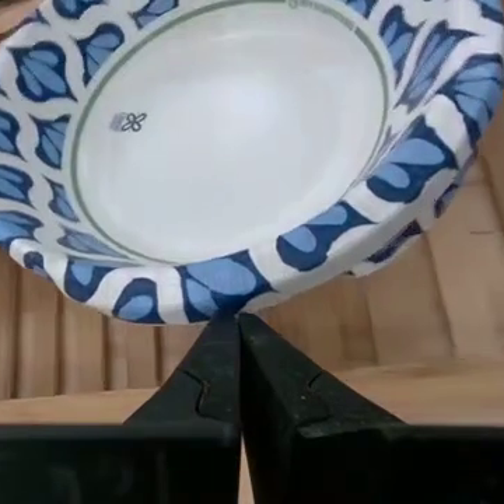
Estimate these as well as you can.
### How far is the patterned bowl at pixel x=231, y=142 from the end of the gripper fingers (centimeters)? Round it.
8 centimetres from the fingertips.

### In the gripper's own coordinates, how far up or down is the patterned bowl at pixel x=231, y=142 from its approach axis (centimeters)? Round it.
Go 4 centimetres up.

